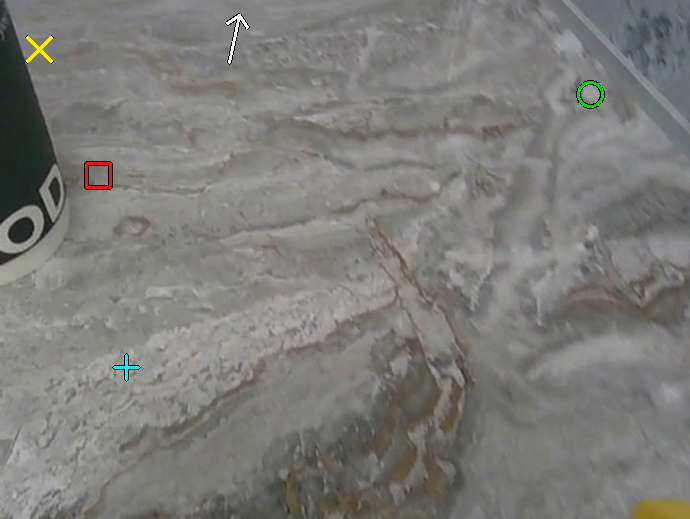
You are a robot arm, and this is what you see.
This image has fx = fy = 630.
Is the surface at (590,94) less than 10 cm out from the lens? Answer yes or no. no
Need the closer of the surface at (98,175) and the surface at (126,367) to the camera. surface at (126,367)
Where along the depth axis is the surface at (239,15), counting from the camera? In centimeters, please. 34.7
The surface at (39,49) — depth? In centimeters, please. 32.7
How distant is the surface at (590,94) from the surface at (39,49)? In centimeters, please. 27.7
